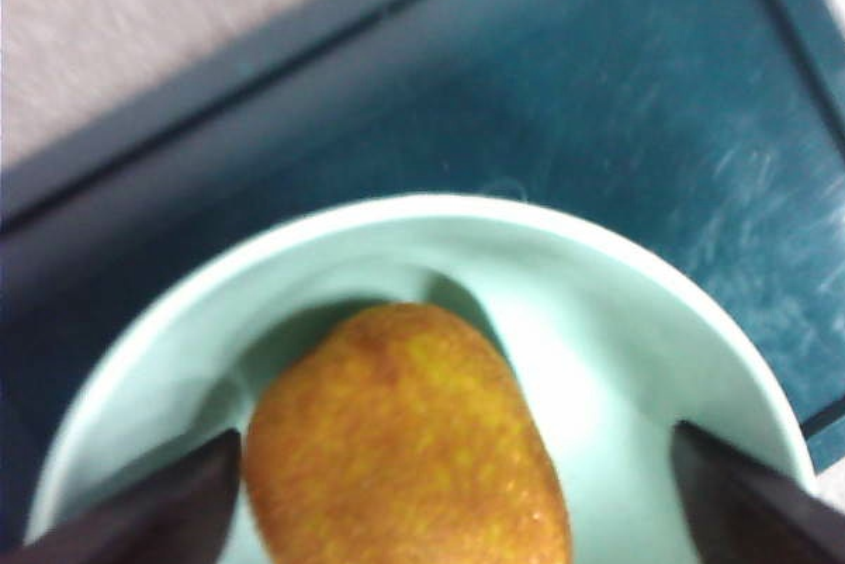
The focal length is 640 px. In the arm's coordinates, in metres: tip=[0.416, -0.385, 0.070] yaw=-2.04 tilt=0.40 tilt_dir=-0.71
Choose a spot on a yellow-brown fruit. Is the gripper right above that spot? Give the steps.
Yellow-brown fruit: pixel (409, 464)
Spot straight below the gripper: (465, 443)
Gap right in the image ~ -0.012 m
Gap up in the image ~ -0.001 m
Image right, in the arm's axes = (cos(yaw), sin(yaw)) = (cos(-2.04), sin(-2.04)) = (-0.452, -0.892)
Image up, in the arm's axes = (-sin(yaw), cos(yaw)) = (0.892, -0.452)
Move = gap right * image right + gap up * image up = -0.012 * (-0.452, -0.892) + (-0.001) * (0.892, -0.452) = (0.005, 0.011) m
Goal = tip + move = (0.416, -0.385) + (0.005, 0.011) = (0.421, -0.374) m
Distance to move = sqrt(0.005**2 + 0.011**2) = 0.012 m
Lined up (within 0.02 m)? 0.012 < 0.02, so yes
